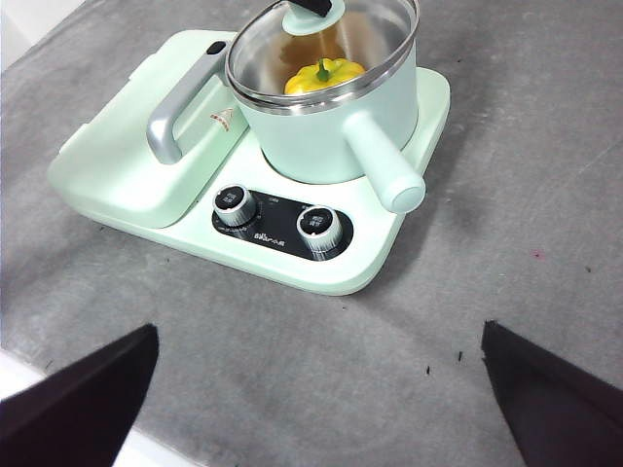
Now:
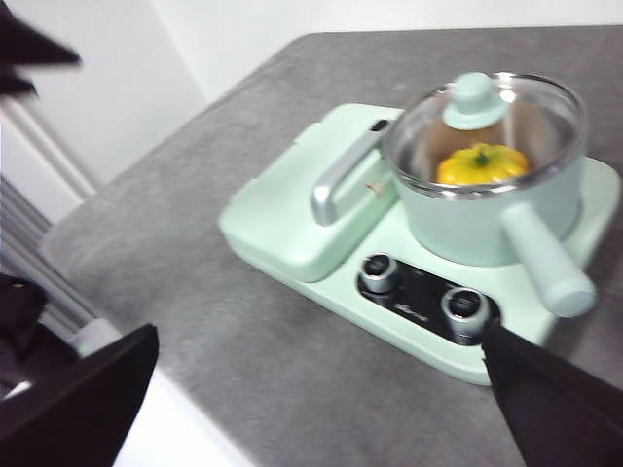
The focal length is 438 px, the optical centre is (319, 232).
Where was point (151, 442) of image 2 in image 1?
hidden
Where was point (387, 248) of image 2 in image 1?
[241, 179]
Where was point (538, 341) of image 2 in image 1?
[387, 244]
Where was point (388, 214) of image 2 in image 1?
[240, 144]
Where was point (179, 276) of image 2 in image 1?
[15, 248]
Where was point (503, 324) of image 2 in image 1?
[355, 234]
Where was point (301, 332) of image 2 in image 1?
[164, 282]
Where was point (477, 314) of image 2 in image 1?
[330, 229]
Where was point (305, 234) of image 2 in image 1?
[148, 176]
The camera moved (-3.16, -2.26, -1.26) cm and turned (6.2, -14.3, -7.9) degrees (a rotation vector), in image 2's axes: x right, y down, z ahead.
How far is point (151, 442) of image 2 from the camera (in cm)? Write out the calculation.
Same point in image 1: hidden, so can't triangulate
Depth by eye: about 43.4 cm
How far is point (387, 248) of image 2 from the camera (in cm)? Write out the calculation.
Same point in image 1: (241, 179)
Lens distortion: small
Without the rotation = (241, 179) rotated by (-6.2, 14.3, 7.9) degrees = (356, 225)
Disparity in x = 356 - 387 = -31 px
Pixels from centre = 356 - 319 = 37 px
Depth = (focal length * move right - pixels from centre * move ahead) / disparity = (438 * (-3.16) - 37 * (-1.26)) / (-31) = (-1384.08 - (-46.62)) / (-31) = -1337.46 / (-31) = 43.1 cm
